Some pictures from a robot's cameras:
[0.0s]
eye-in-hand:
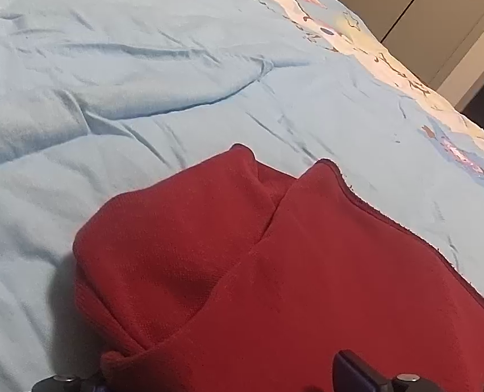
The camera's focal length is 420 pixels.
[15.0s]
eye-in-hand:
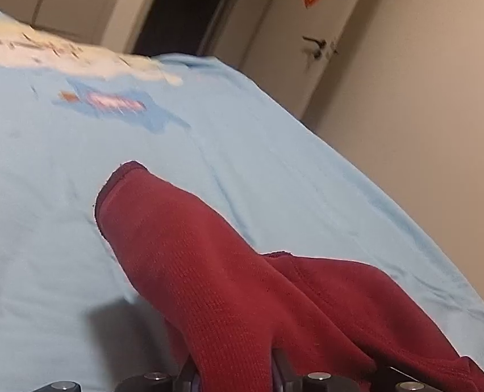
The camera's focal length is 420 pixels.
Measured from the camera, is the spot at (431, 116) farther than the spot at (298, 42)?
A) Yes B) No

B

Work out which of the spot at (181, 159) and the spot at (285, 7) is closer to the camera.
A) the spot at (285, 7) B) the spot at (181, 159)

B

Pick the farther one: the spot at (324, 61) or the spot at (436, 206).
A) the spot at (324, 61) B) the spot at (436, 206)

A

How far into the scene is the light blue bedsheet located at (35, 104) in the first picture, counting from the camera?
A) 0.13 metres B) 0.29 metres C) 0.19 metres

C

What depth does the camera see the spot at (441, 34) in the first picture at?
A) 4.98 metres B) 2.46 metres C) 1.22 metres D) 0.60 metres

B

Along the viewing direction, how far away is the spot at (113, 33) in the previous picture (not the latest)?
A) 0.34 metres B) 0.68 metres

A

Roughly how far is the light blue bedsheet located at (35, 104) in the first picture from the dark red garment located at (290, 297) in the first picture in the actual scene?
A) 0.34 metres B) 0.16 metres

B

